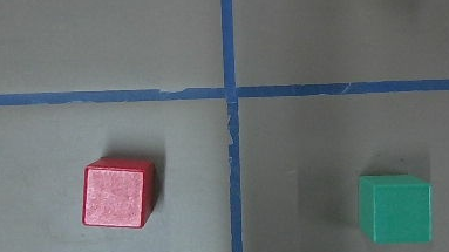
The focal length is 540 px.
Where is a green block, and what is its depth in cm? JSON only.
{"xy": [394, 202], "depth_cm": 44.8}
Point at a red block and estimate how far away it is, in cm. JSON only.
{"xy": [117, 192], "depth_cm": 44.0}
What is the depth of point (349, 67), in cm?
48.4
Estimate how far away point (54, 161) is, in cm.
48.1
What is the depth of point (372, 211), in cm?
45.6
